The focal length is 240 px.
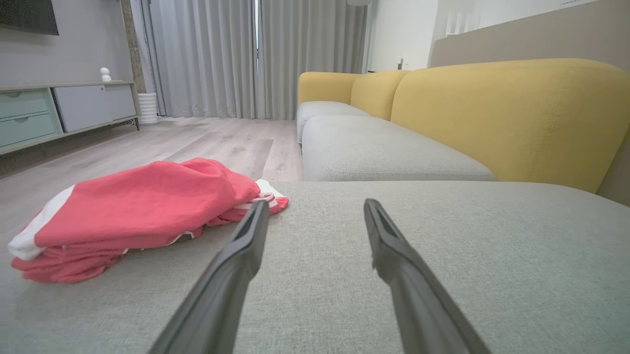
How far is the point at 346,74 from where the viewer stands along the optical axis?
2.732 m

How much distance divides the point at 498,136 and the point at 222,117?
11.810 feet

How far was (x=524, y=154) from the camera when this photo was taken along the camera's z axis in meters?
0.691

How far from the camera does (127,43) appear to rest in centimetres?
259.6

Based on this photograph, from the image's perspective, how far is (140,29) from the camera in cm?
303.8

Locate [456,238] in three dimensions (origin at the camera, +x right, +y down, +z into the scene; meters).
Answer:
(0.178, 0.064, 0.301)

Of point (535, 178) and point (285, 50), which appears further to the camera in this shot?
point (285, 50)

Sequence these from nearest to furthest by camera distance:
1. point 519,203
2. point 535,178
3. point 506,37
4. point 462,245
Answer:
point 462,245 → point 519,203 → point 535,178 → point 506,37

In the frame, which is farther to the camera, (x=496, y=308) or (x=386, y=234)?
(x=496, y=308)

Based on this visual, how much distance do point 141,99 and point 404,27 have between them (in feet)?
9.479

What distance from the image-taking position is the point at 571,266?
0.262 m

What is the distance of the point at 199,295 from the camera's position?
0.062 meters

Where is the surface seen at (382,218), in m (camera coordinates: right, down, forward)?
(0.026, 0.012, 0.092)

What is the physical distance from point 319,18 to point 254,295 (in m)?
3.892

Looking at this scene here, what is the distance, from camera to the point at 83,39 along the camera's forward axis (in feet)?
7.022

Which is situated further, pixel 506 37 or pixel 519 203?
pixel 506 37

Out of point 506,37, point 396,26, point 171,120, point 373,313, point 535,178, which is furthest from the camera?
point 171,120

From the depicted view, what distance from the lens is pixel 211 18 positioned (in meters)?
3.141

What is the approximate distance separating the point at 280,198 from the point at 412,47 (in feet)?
7.282

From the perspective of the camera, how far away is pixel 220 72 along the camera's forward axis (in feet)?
11.167

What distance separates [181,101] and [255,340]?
4.064 metres

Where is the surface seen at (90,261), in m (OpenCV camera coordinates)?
(-0.217, 0.072, 0.222)

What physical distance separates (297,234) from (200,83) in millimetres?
3868
